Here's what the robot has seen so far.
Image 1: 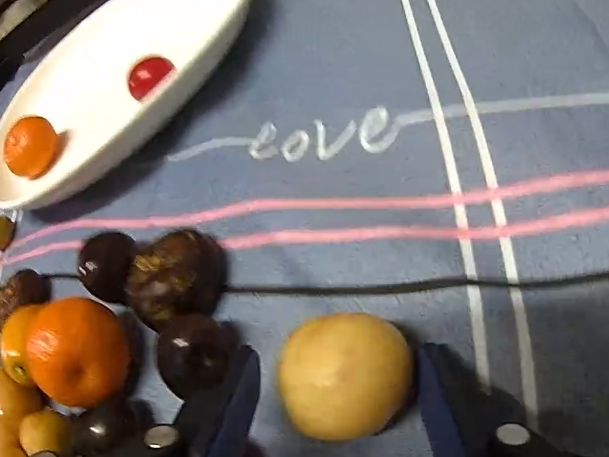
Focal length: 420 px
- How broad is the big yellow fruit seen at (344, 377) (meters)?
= 0.038
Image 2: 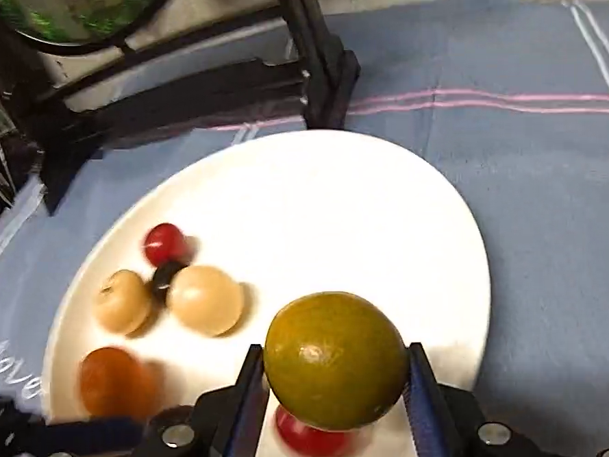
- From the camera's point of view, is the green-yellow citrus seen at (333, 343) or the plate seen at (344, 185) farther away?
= plate
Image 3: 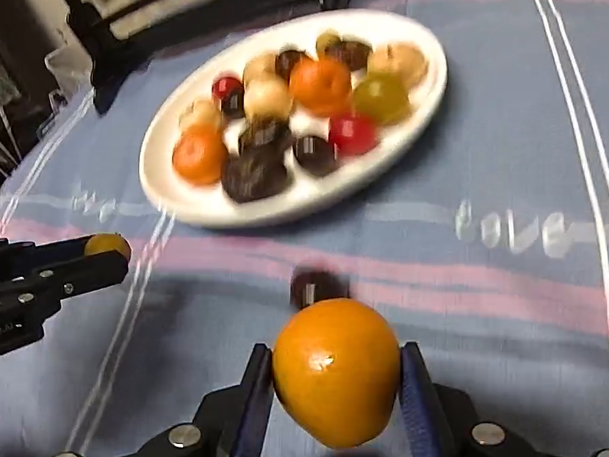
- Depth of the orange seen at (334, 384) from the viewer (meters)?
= 0.103
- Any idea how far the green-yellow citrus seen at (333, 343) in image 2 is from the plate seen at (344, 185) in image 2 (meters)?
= 0.162
